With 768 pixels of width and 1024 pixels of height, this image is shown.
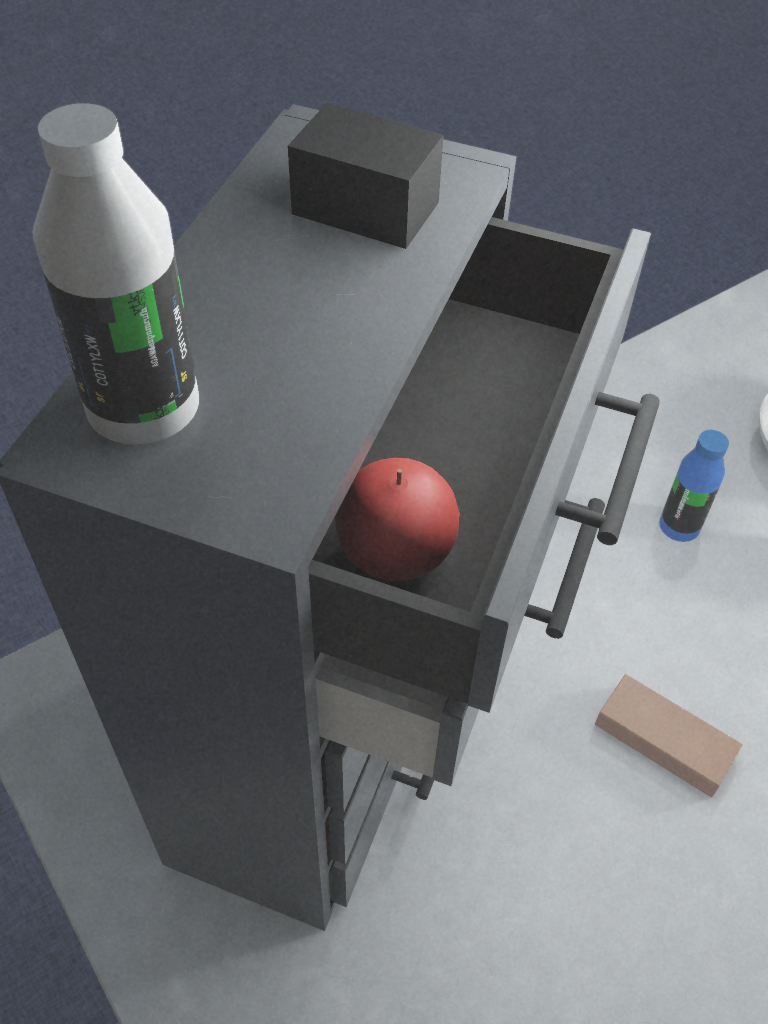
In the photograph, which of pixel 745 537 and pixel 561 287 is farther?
pixel 745 537

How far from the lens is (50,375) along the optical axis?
2537 millimetres

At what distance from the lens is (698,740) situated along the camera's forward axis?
97.1cm

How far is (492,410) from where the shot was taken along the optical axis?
66.6 centimetres

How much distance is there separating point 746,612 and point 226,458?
0.753 meters

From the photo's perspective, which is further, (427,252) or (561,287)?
(561,287)

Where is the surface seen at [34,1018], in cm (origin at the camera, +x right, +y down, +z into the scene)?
(-55.5, 80.5, 166.2)

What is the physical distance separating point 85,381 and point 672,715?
0.696 meters

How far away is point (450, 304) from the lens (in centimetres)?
72.8

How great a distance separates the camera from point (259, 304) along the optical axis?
0.573m

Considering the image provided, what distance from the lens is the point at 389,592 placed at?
0.497m

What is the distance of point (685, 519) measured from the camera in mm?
1115

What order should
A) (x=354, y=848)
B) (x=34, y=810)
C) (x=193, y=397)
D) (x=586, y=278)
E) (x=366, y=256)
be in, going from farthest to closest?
(x=34, y=810) → (x=354, y=848) → (x=586, y=278) → (x=366, y=256) → (x=193, y=397)

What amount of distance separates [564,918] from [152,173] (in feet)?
8.743

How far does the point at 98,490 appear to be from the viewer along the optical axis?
0.490 m

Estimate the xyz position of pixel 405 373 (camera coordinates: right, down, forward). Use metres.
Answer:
(0.011, -0.073, 0.553)

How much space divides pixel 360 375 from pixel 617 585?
2.105ft
